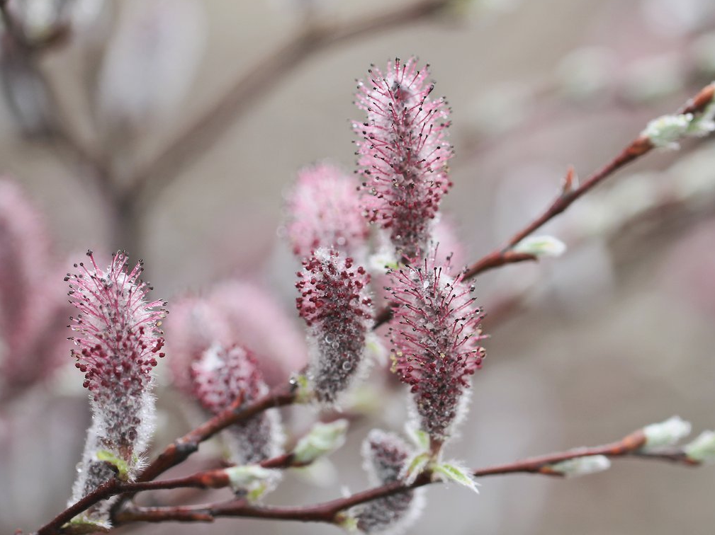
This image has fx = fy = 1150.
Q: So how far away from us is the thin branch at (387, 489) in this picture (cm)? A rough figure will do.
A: 17 cm
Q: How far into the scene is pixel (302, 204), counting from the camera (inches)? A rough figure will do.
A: 7 in
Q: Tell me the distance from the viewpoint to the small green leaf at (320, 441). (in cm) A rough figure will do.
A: 17 cm
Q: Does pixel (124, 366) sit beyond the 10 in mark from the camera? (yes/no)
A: no
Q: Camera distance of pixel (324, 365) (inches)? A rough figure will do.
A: 7 in
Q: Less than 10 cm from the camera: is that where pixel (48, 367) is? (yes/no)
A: no
